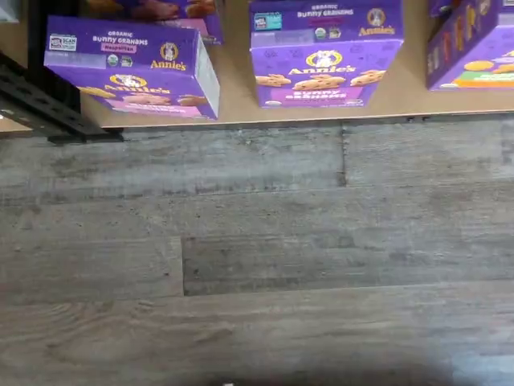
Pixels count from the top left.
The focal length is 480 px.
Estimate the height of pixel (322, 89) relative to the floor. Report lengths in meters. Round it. 0.15 meters.
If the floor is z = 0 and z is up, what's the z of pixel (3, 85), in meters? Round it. 0.26 meters.
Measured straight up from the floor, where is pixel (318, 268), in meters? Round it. 0.00 meters.
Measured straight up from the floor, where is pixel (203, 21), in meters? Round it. 0.15 meters.
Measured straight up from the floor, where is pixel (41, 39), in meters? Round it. 0.14 meters.
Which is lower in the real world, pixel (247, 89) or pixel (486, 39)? Pixel (247, 89).
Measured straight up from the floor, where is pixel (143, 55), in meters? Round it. 0.27 meters.
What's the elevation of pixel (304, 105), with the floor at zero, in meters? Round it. 0.09 meters.
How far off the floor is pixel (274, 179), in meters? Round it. 0.00 meters.
